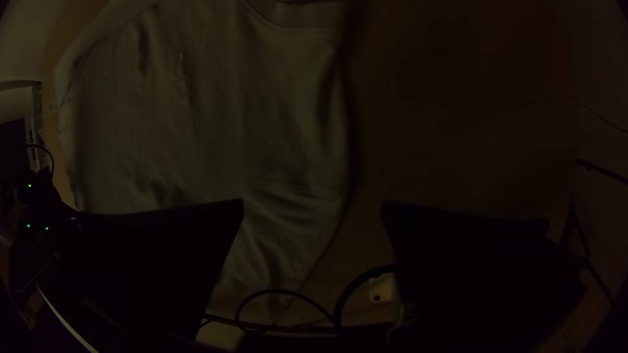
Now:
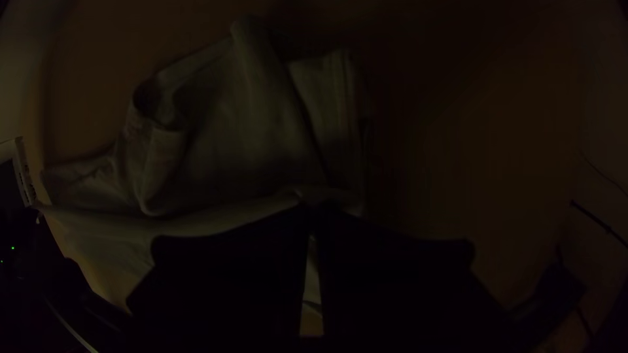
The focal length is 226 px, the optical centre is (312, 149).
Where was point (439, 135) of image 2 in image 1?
out of view
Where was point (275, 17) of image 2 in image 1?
out of view
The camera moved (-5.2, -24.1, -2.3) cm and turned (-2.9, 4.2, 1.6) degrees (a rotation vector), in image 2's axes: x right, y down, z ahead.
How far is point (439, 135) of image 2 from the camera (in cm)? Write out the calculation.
In image 1: out of view, so can't triangulate
Estimated depth ≈ 13.4 cm
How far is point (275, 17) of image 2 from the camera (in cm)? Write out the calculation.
In image 1: out of view, so can't triangulate
Estimated depth ≈ 12.1 cm
